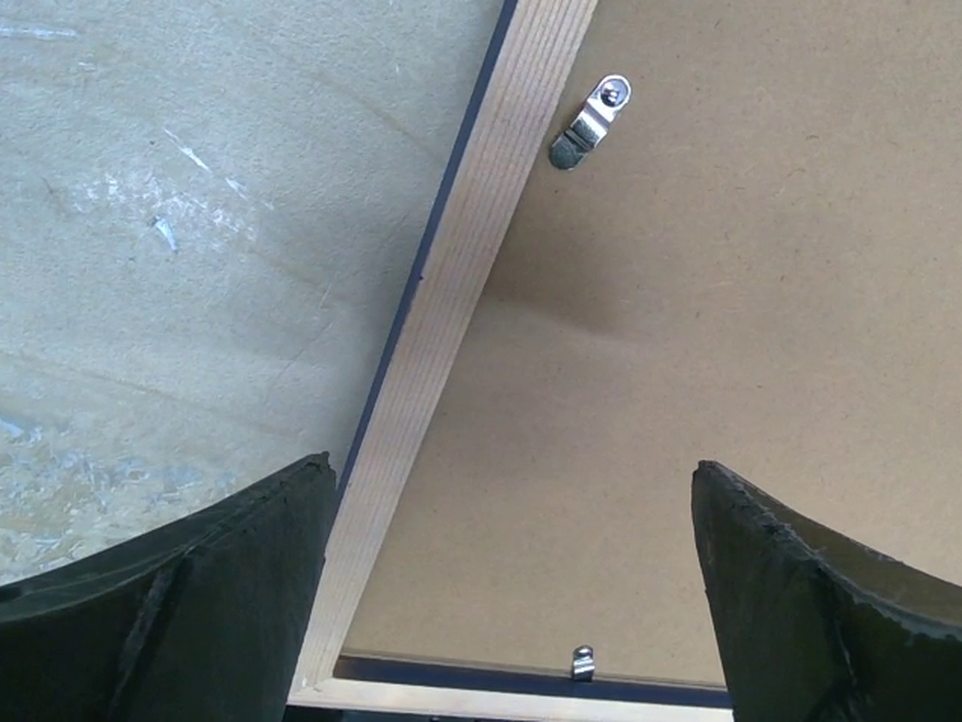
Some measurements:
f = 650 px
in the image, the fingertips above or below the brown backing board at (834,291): below
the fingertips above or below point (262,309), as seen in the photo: below
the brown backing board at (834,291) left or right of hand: right
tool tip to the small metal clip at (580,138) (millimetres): 80
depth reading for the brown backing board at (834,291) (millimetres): 192
